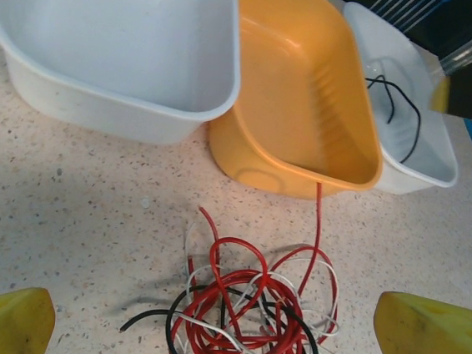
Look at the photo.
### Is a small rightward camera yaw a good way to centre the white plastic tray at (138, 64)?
no

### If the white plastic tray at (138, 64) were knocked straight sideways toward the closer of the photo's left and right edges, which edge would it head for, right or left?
left

